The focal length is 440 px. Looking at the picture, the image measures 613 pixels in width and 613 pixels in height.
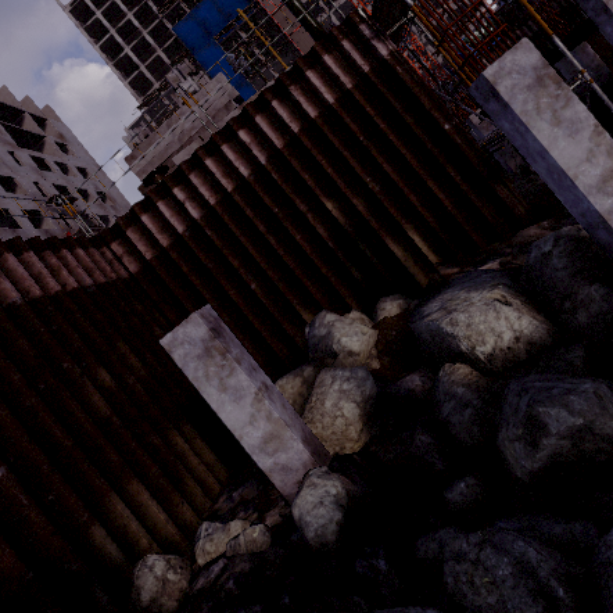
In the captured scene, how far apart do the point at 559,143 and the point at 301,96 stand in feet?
20.0

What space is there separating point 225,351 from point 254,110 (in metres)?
6.32

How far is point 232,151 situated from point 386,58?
3.94 m

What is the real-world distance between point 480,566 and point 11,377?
5.71 m

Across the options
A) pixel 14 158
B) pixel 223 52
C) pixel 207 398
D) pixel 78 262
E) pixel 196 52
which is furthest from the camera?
pixel 196 52

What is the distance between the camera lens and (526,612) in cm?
331

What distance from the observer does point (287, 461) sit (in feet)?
18.9

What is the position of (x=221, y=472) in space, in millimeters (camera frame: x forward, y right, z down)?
(8574, -1579, 2998)

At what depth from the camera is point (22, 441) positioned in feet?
17.9

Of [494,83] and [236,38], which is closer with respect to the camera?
[494,83]

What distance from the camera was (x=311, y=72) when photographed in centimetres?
926

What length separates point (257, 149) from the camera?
965 centimetres

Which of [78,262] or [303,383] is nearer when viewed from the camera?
[303,383]

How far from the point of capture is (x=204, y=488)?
26.3 ft

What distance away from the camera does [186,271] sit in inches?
403

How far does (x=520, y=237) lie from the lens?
27.7ft

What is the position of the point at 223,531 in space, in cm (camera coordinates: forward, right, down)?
(602, -106, 283)

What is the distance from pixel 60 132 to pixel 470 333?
212 ft

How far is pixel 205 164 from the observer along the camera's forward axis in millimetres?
9793

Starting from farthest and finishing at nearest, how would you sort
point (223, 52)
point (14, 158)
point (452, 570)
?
point (223, 52), point (14, 158), point (452, 570)

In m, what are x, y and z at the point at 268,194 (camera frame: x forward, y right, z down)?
(9.84, -0.87, -2.56)

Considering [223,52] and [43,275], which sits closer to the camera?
[43,275]

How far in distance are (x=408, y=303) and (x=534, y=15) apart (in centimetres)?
572
